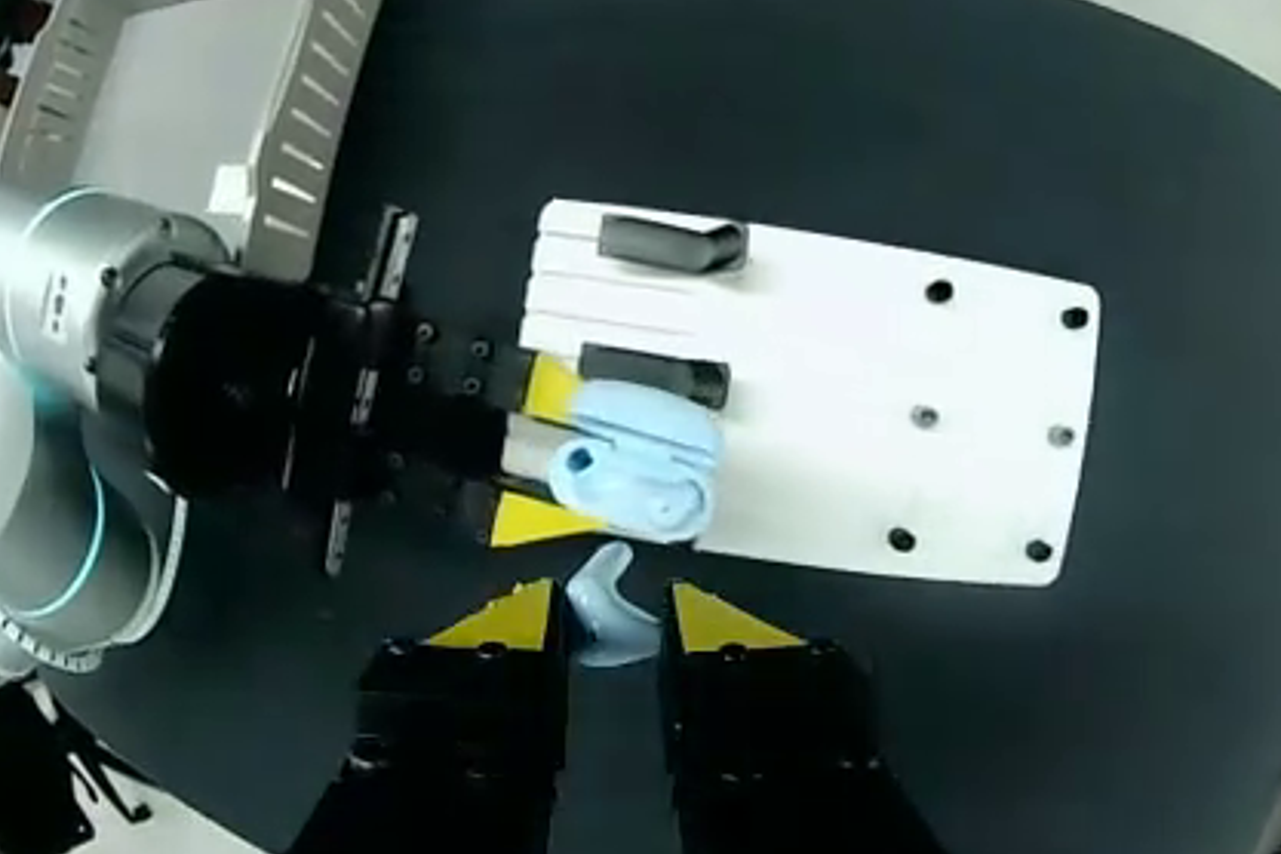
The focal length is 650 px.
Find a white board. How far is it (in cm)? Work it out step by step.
Pixel: (892, 413)
Endpoints: (777, 561), (827, 236)
Size in pixels = √((827 - 777)² + (561 - 236)²) = 329 px
Actual size ≈ 15.9 cm
Depth = focal length × actual size / size in pixels = 650 × 15.9 / 329 = 31.4 cm
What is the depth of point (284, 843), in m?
0.342
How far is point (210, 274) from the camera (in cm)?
15.6
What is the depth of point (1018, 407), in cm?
27.7
